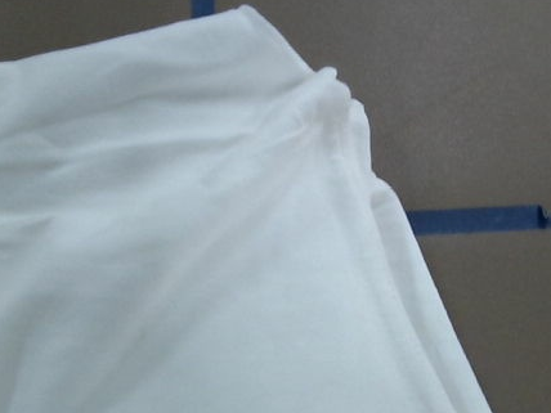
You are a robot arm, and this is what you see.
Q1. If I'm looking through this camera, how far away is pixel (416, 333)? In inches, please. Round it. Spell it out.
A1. Eight inches

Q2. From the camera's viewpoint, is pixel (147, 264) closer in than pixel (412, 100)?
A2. Yes

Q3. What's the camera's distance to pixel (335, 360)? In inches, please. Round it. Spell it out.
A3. Eight inches

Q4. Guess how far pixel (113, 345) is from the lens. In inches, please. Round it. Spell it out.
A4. Eight inches

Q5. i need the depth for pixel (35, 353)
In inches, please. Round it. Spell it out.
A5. Eight inches

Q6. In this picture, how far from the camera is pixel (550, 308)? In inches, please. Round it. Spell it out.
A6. Eight inches

